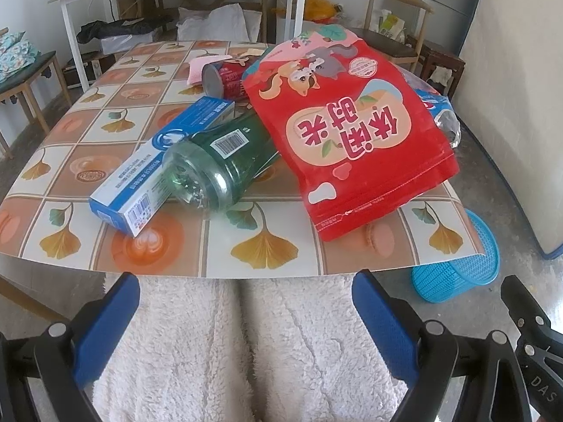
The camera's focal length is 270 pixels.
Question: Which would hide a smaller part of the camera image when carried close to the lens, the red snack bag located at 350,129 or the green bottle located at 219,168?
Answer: The green bottle.

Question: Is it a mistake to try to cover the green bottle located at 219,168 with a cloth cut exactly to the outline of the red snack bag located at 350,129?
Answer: No.

